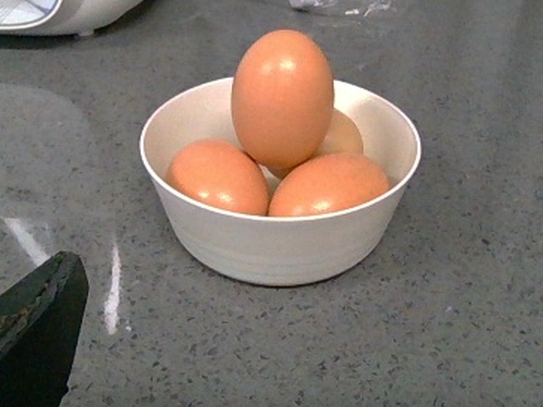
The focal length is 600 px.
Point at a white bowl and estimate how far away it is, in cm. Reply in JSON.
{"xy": [262, 250], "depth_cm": 21.8}
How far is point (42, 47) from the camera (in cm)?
45.8
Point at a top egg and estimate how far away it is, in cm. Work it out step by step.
Pixel: (283, 89)
Edge pixels: (281, 30), (281, 166)
Span in the image = 166 - 30 = 136 px
Real span ≈ 5.6 cm
Distance = focal length * real span / span in the image = 600 * 5.6 / 136 = 24.7 cm
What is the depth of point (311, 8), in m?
0.529
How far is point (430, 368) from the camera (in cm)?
20.9
